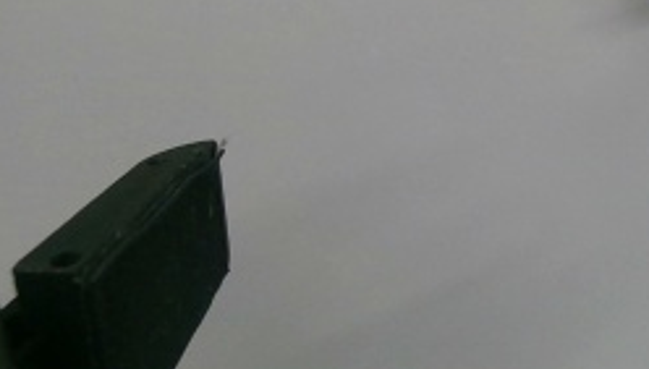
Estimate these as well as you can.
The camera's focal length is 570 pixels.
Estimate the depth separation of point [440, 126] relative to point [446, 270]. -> approx. 0.05 m
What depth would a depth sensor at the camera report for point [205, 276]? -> approx. 0.09 m
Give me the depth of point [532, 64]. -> approx. 0.28 m
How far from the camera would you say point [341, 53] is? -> approx. 0.30 m
